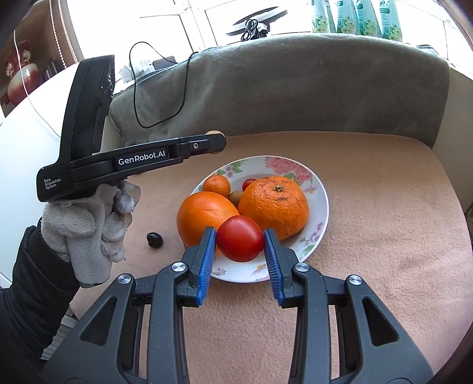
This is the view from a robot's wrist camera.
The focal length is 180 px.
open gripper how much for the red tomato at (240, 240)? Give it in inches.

1.2 in

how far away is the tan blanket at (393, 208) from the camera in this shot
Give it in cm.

16.9 cm

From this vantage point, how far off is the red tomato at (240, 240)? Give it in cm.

11.1 cm

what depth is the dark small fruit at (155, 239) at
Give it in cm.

23.3 cm

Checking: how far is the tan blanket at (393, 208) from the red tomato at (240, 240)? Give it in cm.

20.6 cm

